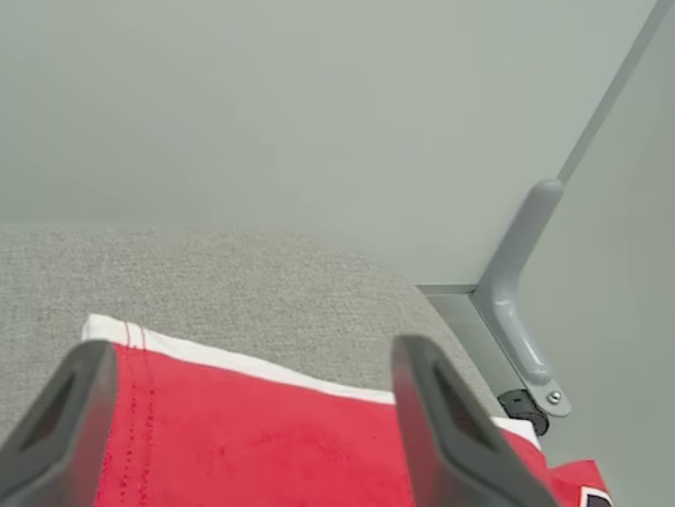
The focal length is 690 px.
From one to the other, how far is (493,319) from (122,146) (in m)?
0.520

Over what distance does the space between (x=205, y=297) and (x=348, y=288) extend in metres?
0.097

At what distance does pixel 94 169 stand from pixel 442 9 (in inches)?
13.79

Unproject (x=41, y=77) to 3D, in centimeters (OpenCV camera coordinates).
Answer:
(-24.9, -14.9, 56.6)

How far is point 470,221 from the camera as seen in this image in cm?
85.7

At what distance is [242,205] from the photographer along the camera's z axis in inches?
28.56

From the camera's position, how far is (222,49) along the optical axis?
0.610 metres

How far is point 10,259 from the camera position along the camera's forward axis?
340mm

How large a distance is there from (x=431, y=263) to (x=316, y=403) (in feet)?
2.113

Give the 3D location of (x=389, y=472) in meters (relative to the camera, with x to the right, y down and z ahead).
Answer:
(0.018, 0.076, 0.242)

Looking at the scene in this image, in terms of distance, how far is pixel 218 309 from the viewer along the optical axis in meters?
0.355

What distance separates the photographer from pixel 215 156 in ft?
2.223

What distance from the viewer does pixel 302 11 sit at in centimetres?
61.5

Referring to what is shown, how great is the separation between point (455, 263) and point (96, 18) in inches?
20.78

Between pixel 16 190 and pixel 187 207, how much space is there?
169 mm

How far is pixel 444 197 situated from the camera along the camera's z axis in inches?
32.14

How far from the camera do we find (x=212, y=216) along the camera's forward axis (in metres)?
0.722

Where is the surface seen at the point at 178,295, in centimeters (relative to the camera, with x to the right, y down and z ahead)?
(-8.2, 2.2, 35.3)
